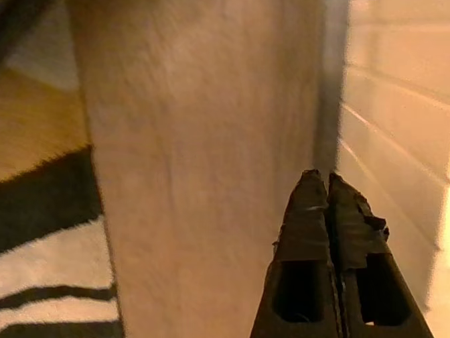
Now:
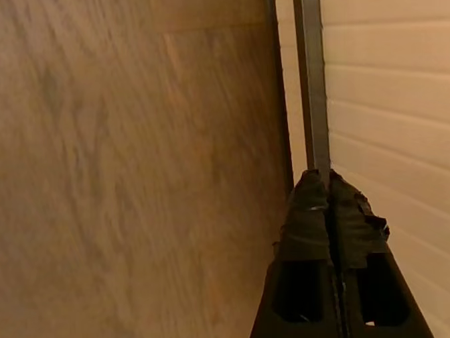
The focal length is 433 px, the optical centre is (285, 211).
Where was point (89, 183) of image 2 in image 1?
[291, 138]
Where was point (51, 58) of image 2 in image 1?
[293, 22]
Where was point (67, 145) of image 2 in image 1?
[284, 102]
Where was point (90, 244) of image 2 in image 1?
[276, 192]
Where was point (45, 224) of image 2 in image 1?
[246, 165]
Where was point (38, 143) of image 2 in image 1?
[262, 95]
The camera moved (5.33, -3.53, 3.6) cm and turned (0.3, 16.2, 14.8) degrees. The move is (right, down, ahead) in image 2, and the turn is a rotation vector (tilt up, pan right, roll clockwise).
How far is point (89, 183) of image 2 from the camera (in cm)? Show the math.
Same point in image 1: (291, 138)
Lens distortion: small
Corrected for the turn = (291, 138) rotated by (-0.3, -16.2, -14.8) degrees = (147, 154)
Shift in x = 147 - 89 = 58 px
Pixels from centre = 147 - 285 = -138 px
Depth = (focal length × move right - pixels from centre × move ahead) / shift = (433 × 5.33 - (-138) × 3.6) / 58 = (2307.89 - (-496.8)) / 58 = 2804.69 / 58 = 48.4 cm
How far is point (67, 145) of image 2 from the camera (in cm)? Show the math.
Same point in image 1: (284, 102)
Lens distortion: small
Corrected for the turn = (284, 102) rotated by (-0.3, -16.2, -14.8) degrees = (130, 119)
Shift in x = 130 - 67 = 63 px
Pixels from centre = 130 - 285 = -155 px
Depth = (focal length × move right - pixels from centre × move ahead) / shift = (433 × 5.33 - (-155) × 3.6) / 63 = (2307.89 - (-558)) / 63 = 2865.89 / 63 = 45.5 cm
